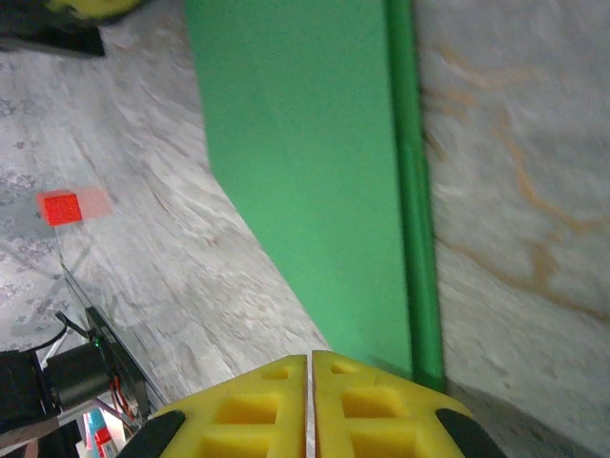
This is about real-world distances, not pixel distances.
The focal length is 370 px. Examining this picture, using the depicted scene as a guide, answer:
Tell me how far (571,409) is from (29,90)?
59.0cm

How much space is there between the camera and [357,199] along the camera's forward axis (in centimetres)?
9.4

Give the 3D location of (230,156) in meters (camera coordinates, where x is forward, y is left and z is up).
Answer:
(0.137, 0.028, 0.027)

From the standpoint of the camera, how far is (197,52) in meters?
0.137

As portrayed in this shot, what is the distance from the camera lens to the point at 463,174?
7.4 cm

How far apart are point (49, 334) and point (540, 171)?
2.694ft

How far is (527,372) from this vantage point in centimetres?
7.4

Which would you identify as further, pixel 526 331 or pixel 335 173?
pixel 335 173

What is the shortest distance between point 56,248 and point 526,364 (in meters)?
0.757

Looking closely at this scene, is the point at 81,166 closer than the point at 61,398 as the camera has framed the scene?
Yes

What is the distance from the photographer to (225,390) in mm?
72

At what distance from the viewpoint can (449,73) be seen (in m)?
0.071

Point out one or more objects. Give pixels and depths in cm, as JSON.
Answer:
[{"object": "paper sheet", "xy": [305, 172], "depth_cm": 10.7}]

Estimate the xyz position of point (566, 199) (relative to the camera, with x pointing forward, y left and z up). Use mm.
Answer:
(62, -44, 5)

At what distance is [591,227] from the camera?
60 mm

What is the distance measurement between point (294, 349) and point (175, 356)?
0.155 metres

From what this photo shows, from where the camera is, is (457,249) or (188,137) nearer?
(457,249)

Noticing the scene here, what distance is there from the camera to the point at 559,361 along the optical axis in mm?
69
